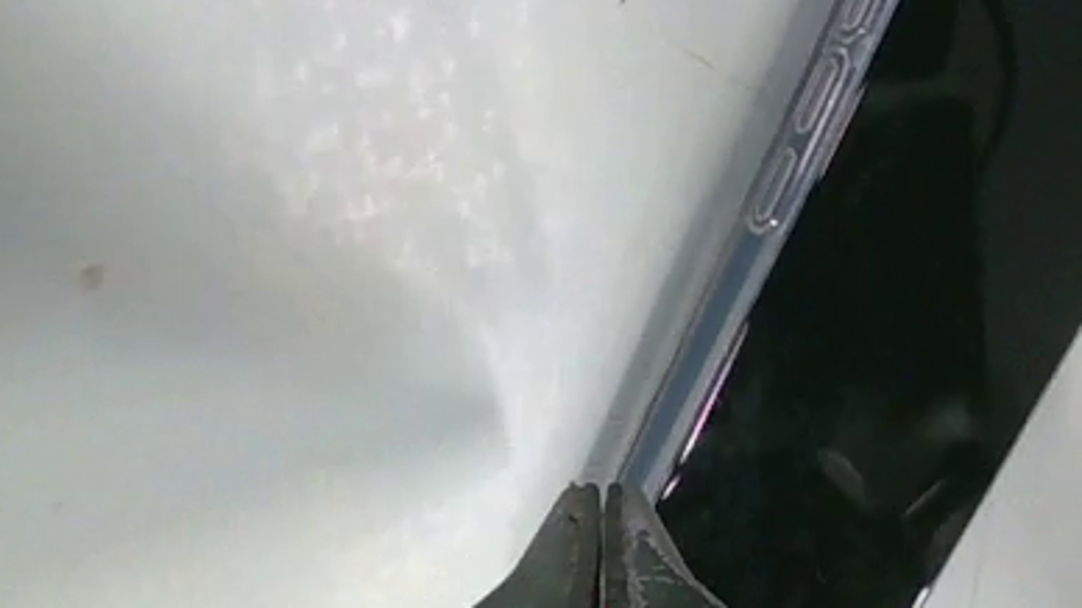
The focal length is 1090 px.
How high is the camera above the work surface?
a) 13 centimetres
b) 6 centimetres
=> a) 13 centimetres
